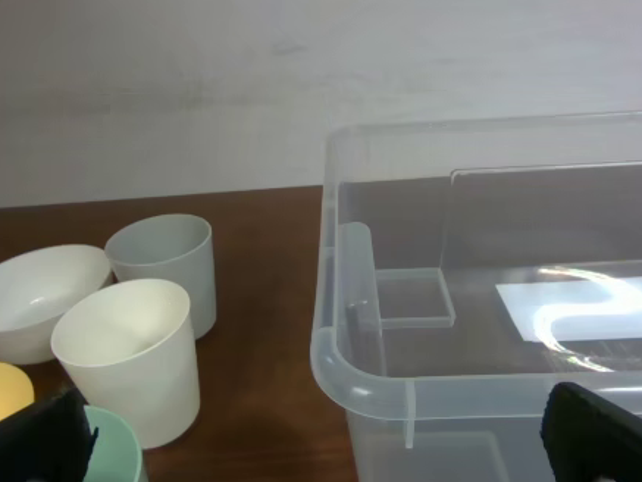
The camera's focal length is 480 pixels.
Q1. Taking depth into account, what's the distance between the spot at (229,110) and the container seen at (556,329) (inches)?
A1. 17.1in

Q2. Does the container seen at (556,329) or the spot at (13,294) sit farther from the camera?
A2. the spot at (13,294)

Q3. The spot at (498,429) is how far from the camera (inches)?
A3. 4.9in

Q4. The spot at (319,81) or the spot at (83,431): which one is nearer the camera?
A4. the spot at (83,431)

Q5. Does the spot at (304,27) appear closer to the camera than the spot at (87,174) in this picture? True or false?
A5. true

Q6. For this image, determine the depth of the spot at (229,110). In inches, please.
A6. 23.2in

